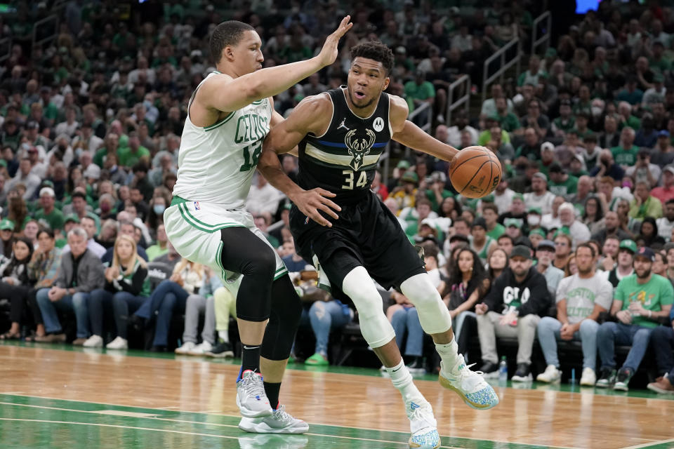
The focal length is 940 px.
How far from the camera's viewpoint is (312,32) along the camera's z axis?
19516 millimetres

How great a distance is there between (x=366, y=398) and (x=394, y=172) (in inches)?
310

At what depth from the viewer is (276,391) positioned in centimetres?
532

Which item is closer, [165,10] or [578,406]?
[578,406]

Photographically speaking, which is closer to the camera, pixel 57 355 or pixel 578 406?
pixel 578 406

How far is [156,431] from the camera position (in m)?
5.02

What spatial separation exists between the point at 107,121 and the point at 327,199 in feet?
46.0

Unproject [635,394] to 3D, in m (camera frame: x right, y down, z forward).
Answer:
(2.69, 1.54, 8.50)

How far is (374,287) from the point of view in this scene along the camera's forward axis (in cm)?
500

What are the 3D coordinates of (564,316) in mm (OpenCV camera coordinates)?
(2310, 939, 9586)

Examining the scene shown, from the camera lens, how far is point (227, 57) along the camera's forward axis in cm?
524

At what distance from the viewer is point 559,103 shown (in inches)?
585

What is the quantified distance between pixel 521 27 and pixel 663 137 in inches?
226

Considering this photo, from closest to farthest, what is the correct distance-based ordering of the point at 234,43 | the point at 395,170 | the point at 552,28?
the point at 234,43
the point at 395,170
the point at 552,28

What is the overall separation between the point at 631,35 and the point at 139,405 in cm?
1240

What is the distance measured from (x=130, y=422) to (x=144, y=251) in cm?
701

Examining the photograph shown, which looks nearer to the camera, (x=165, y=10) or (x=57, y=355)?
(x=57, y=355)

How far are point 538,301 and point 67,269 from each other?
6007 millimetres

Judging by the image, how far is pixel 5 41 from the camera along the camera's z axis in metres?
22.4

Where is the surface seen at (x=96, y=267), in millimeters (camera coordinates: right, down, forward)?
(-3015, 541, 11820)

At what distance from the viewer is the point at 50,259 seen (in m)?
12.6

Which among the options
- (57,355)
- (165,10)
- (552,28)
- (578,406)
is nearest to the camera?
(578,406)

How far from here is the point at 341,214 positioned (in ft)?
17.4
